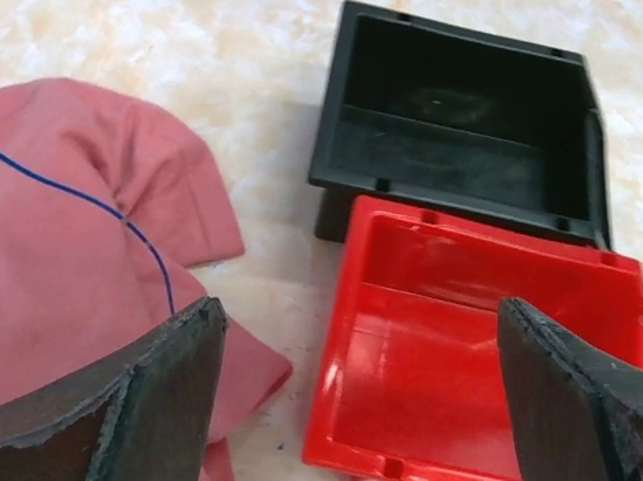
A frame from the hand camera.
To narrow the gripper's gap from the red bin at <481, 251>, is a move to the left or to the right needed? right
Determine whether a 50 millimetres forward translation of the gripper leaves the fingertips short of the point level with the red bin at <481, 251>. Return a boolean. true
